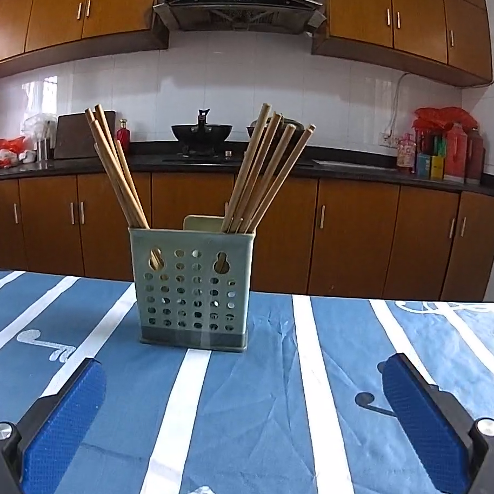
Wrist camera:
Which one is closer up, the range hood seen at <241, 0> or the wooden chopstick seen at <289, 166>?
the wooden chopstick
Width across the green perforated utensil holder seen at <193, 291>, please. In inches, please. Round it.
5 in
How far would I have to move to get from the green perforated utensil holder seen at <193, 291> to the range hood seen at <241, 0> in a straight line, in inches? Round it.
61 in
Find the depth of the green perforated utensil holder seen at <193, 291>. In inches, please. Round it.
14 in
